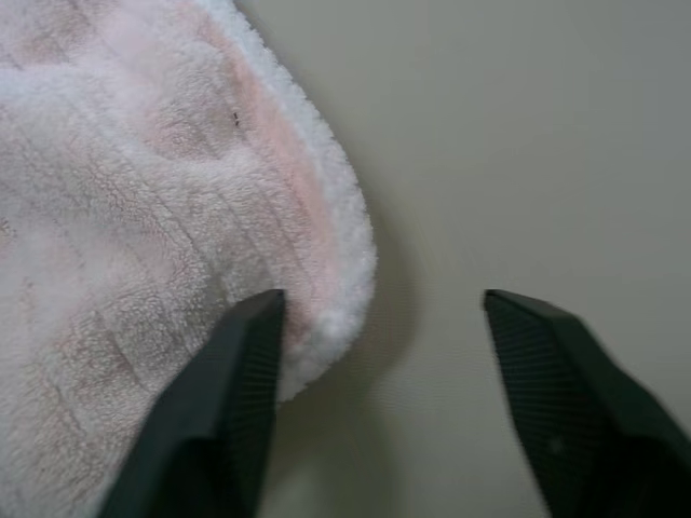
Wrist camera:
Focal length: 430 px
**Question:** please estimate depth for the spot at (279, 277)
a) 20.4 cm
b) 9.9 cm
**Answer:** b

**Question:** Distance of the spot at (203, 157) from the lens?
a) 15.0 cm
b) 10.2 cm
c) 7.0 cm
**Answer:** b

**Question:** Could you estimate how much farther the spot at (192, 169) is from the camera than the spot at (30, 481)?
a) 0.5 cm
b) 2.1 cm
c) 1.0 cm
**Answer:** b

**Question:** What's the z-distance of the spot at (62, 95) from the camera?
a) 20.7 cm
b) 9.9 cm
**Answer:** b

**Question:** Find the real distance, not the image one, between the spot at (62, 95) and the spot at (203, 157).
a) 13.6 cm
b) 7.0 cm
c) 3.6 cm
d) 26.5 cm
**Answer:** c

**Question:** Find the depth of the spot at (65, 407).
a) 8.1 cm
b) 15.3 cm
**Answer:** a

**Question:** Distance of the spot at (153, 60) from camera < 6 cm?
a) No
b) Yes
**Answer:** a

